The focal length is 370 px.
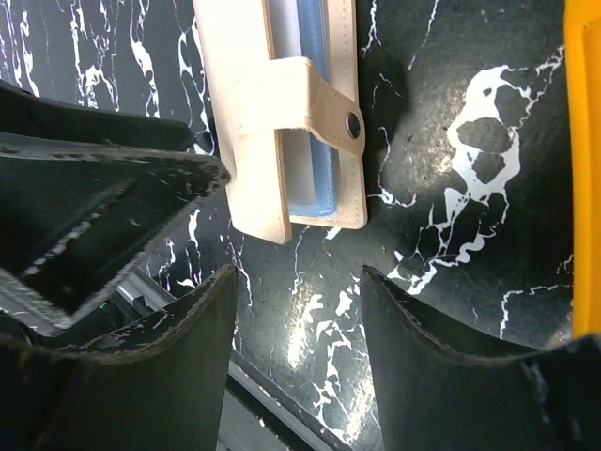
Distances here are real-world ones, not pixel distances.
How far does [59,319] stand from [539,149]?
0.553 ft

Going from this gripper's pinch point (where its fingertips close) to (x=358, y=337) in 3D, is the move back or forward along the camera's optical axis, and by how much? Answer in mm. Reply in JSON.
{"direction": "forward", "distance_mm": 33}

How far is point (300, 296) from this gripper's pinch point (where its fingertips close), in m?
0.055

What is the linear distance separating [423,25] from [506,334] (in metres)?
0.114

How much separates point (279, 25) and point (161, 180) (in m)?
0.073

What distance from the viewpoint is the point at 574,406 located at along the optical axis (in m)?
0.038

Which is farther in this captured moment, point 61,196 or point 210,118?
point 210,118

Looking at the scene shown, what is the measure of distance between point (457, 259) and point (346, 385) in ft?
0.323

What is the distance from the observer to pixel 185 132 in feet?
0.697

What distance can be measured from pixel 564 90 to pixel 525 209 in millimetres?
37

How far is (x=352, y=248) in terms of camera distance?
0.171 m

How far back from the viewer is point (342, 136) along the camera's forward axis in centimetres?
13.1

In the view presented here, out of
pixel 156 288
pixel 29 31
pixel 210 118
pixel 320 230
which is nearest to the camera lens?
pixel 320 230

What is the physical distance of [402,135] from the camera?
0.141 meters

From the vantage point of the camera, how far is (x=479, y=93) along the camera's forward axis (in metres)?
0.120

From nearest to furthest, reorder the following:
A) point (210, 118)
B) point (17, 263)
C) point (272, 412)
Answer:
point (17, 263), point (210, 118), point (272, 412)

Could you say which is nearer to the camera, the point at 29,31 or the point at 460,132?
the point at 460,132

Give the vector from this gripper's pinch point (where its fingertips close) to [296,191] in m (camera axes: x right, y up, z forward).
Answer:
(-0.002, 0.035, 0.002)

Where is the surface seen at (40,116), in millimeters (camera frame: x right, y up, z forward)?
(-128, 55, 176)

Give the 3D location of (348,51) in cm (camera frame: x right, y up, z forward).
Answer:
(1.7, 6.9, 14.2)

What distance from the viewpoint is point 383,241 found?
159mm

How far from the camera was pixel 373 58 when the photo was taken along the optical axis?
14.0 centimetres

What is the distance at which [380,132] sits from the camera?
146 mm

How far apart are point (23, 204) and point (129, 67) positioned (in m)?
0.170

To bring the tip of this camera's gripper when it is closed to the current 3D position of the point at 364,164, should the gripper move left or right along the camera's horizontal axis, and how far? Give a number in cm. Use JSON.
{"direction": "right", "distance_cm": 2.7}

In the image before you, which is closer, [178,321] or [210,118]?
[178,321]

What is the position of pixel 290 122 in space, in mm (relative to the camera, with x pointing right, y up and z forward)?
(-4, 34, 116)
